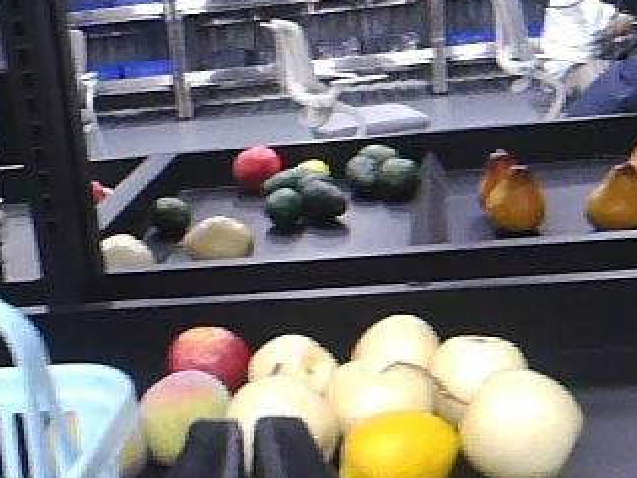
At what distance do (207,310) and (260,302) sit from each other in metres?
0.054

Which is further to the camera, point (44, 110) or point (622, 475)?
point (44, 110)

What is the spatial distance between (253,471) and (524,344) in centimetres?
86.3

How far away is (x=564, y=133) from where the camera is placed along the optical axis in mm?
1694

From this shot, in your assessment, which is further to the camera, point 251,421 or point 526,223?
point 526,223

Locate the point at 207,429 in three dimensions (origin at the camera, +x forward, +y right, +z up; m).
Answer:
(0.115, -0.013, -0.023)

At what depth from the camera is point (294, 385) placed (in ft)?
2.394

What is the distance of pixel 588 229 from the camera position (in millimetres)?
1305

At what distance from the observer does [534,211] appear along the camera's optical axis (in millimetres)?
1293

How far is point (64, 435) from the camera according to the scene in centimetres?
45.8

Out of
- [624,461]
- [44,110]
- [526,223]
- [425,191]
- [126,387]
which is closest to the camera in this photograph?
[126,387]

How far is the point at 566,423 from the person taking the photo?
0.686 m

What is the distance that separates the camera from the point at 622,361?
90.2 centimetres

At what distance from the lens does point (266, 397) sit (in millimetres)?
713

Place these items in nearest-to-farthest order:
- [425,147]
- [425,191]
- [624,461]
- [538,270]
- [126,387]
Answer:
[126,387]
[624,461]
[538,270]
[425,191]
[425,147]

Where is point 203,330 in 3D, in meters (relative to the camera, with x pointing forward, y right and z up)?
(0.874, -0.104, -0.083)

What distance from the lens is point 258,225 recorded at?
1.468 meters

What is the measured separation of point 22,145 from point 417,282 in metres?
0.408

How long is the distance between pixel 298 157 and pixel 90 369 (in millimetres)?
1178

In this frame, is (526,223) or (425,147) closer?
(526,223)

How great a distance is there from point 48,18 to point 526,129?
3.216ft

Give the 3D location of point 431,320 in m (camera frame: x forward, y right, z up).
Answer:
(0.939, 0.106, -0.078)

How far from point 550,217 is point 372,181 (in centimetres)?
31.2
